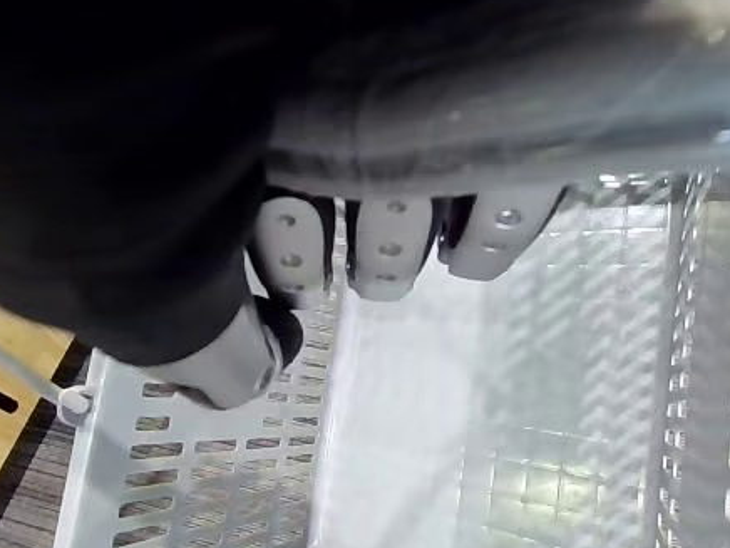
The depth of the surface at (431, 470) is 0.336m.
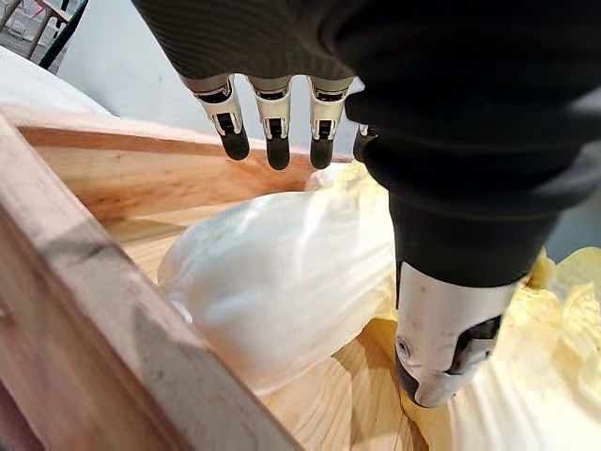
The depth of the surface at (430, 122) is 0.048m.
